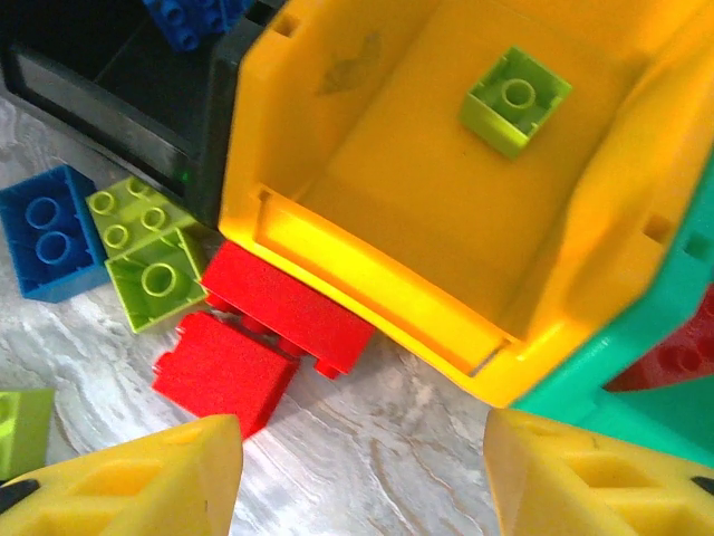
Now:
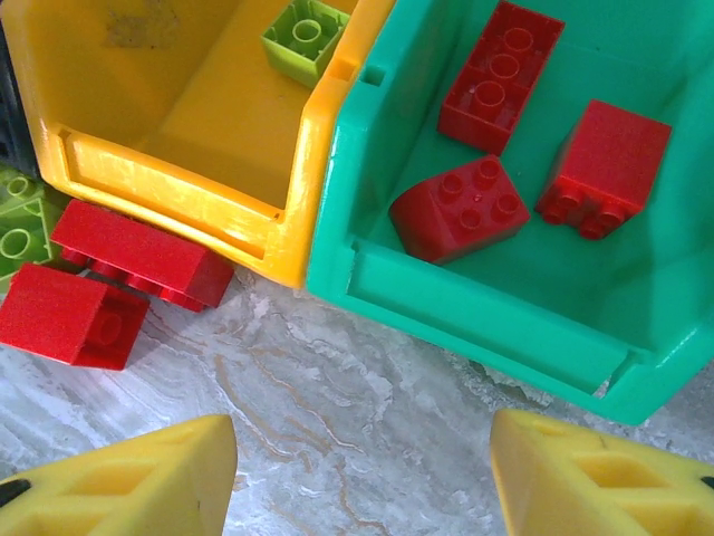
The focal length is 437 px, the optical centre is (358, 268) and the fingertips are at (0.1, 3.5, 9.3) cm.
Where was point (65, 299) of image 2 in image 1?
[241, 362]
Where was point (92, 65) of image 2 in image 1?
[302, 117]
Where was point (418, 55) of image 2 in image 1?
out of view
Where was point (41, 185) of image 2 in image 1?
[187, 220]
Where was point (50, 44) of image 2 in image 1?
[281, 103]
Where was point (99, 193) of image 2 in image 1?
[284, 260]
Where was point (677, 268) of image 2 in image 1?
out of view
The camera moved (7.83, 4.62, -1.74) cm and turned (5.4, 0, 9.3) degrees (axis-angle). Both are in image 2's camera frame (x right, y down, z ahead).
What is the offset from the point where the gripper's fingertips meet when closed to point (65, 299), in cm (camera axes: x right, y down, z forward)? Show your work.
In image 1: (241, 362)
Lens distortion: small
Without the rotation = (241, 362) rotated by (-5.4, 0, -9.3) degrees = (258, 424)
Shift in x = 258 - 65 = 193 px
Pixels from centre = 258 - 358 = -100 px
Depth = (focal length · move right - pixels from centre · move ahead) / shift = (437 · 7.83 - (-100) · (-1.74)) / 193 = (3421.71 - 174) / 193 = 3247.71 / 193 = 16.8 cm
Right of the camera = (x - centre x) · depth / focal length = (65 - 358) · 16.8 / 437 = -11.3 cm
Down from the camera = (y - centre y) · depth / focal length = (299 - 268) · 16.8 / 437 = 1.2 cm
Offset = (right, down, depth) - fingertips = (-11.3, 1.2, 16.8) - (0.1, 3.5, 9.3) = (-11.4, -2.3, 7.5) cm
Between the fingers? no
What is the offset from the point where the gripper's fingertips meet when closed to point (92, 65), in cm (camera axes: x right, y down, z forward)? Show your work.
In image 1: (302, 117)
Lens distortion: small
Without the rotation = (302, 117) rotated by (-5.4, 0, -9.3) degrees = (284, 172)
Shift in x = 284 - 92 = 192 px
Pixels from centre = 284 - 358 = -74 px
Depth = (focal length · move right - pixels from centre · move ahead) / shift = (437 · 7.83 - (-74) · (-1.74)) / 192 = (3421.71 - 128.76) / 192 = 3292.95 / 192 = 17.2 cm
Right of the camera ≈ -10.7 cm
Down from the camera ≈ -8.1 cm
Offset = (right, down, depth) - fingertips = (-10.7, -8.1, 17.2) - (0.1, 3.5, 9.3) = (-10.8, -11.6, 7.9) cm
Between the fingers? no
